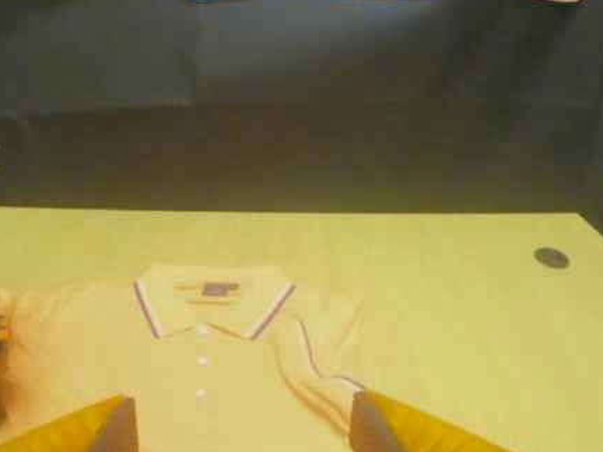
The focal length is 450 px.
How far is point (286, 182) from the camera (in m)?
0.652
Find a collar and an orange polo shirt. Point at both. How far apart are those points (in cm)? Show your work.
Collar: pixel (168, 312), depth: about 43.6 cm
Orange polo shirt: pixel (244, 333), depth: about 41.1 cm
Offset across the image: about 7.7 cm
Depth offset = 43.6 - 41.1 = 2.5 cm
Straight-line distance = sqrt(offset across the image^2 + depth offset^2) = sqrt(7.7^2 + 2.5^2) = 8.1 cm
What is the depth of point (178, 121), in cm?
62.4
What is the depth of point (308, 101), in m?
0.599
